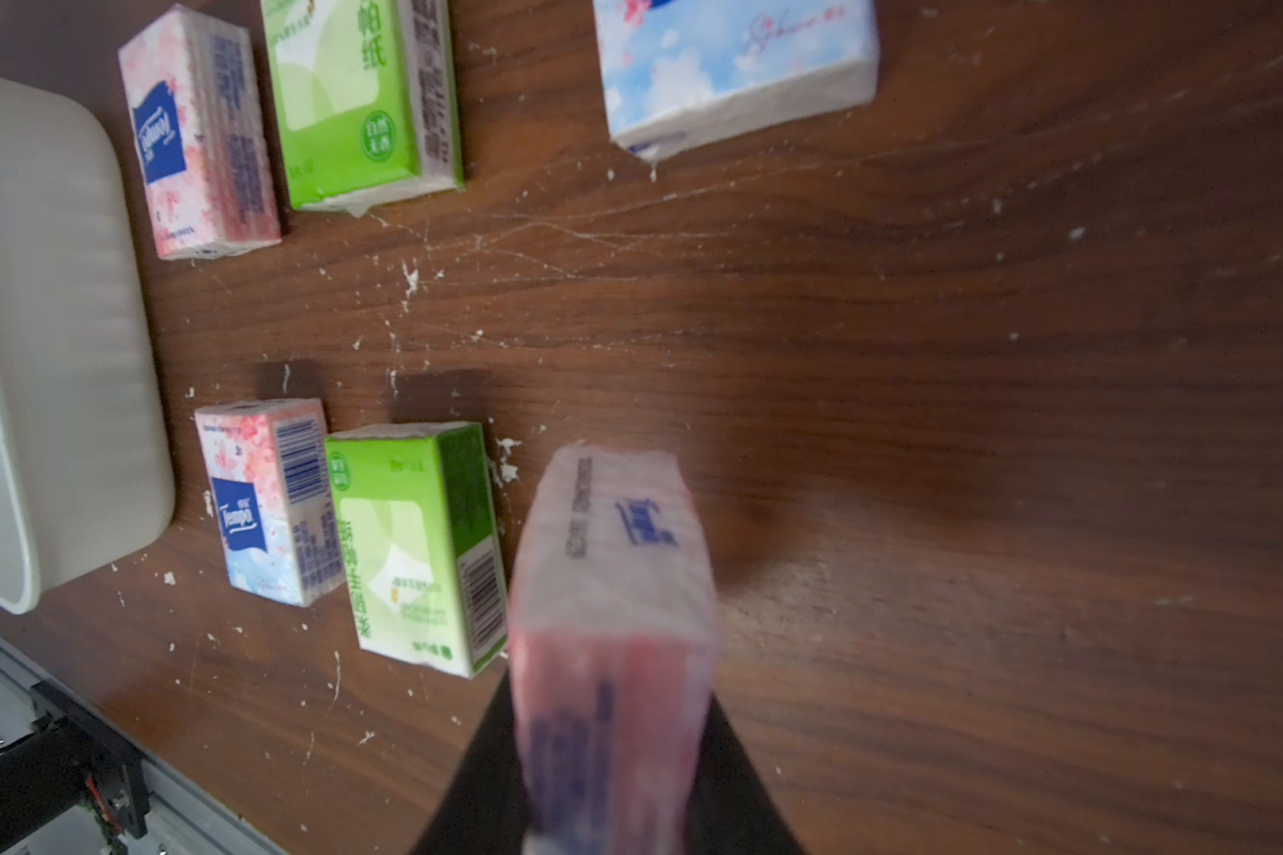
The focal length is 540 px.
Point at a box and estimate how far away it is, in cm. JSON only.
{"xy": [407, 472], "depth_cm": 16.3}
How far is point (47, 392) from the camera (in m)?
0.24
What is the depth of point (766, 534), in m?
0.14
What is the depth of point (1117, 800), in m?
0.11
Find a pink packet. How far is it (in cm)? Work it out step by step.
Pixel: (614, 598)
Edges: (509, 649), (718, 649)
Apparent size = 718 − 509 = 209 px
Physical size ≈ 2.4 cm
Depth = focal length × physical size ÷ apparent size = 540 × 2.4 ÷ 209 = 6.2 cm
